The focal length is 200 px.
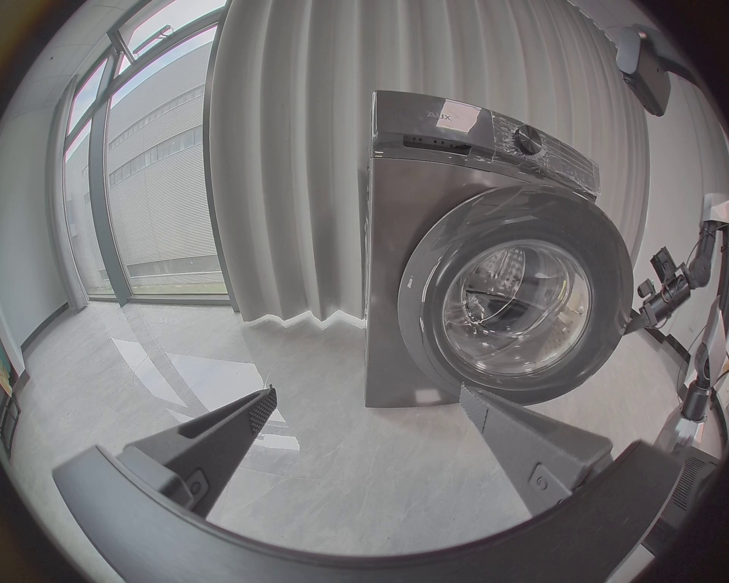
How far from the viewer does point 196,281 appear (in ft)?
3.913

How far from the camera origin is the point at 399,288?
16.01 inches

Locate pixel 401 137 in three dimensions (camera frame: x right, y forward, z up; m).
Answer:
(0.060, 0.269, 0.250)

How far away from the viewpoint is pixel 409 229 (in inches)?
13.85

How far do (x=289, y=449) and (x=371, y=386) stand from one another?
0.332m

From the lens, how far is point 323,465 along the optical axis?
45.2 cm

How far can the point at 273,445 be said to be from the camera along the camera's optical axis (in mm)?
490

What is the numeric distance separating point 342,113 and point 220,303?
136.1 centimetres

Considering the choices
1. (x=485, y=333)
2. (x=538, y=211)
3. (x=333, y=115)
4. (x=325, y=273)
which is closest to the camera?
(x=538, y=211)

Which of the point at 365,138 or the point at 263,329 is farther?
the point at 263,329

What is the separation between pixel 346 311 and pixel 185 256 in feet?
3.893

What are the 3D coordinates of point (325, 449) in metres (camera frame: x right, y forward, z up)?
(-0.118, 0.496, -0.483)

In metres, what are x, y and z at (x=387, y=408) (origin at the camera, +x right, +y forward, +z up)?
(0.082, 0.629, -0.409)

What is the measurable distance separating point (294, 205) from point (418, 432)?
39.82 inches

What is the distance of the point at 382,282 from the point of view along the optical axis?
401 millimetres

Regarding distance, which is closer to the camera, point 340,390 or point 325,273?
point 340,390

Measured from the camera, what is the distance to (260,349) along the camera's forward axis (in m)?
0.873

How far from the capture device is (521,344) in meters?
0.444

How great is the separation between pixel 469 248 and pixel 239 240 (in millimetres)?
955

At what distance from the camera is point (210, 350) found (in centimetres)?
83.2

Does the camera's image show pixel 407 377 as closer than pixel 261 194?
Yes

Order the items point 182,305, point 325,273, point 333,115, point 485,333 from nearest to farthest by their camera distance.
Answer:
point 485,333 < point 333,115 < point 325,273 < point 182,305

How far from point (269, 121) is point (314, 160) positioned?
271mm
